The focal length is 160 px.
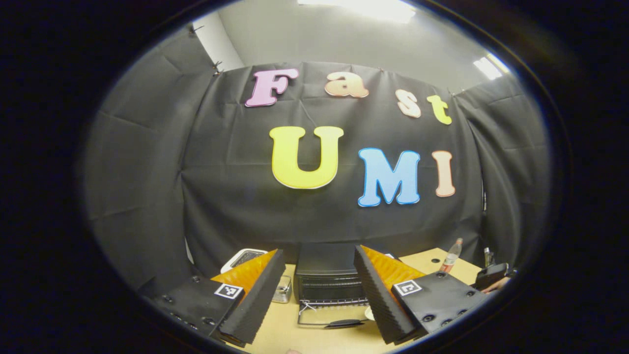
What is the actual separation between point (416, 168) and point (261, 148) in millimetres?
811

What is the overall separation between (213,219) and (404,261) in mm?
1036

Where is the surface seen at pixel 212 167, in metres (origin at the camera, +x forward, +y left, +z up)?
(0.676, 0.523, 0.072)

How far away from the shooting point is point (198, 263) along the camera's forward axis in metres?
0.645

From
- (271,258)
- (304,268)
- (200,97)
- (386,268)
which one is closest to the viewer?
(386,268)

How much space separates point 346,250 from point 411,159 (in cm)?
62.0

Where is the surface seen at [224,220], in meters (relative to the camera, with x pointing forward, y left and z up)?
(0.678, 0.458, -0.231)

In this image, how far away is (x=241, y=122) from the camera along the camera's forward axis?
698 millimetres

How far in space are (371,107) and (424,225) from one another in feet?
2.655

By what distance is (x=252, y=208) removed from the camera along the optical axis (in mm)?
689

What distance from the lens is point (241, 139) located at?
696mm

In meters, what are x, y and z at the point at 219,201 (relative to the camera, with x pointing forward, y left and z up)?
(0.676, 0.477, -0.122)

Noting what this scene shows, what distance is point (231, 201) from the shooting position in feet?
2.237

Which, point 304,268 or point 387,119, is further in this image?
point 387,119

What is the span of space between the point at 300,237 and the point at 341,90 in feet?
2.945

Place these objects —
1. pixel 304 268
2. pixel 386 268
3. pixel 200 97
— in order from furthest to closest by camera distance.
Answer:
pixel 200 97, pixel 304 268, pixel 386 268

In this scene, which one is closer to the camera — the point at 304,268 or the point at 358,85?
the point at 304,268

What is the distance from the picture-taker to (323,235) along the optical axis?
69.8 cm

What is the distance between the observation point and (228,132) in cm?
69.1

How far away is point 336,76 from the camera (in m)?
0.737

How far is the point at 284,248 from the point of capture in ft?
2.268

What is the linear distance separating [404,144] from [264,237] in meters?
0.909

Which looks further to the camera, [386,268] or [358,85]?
[358,85]
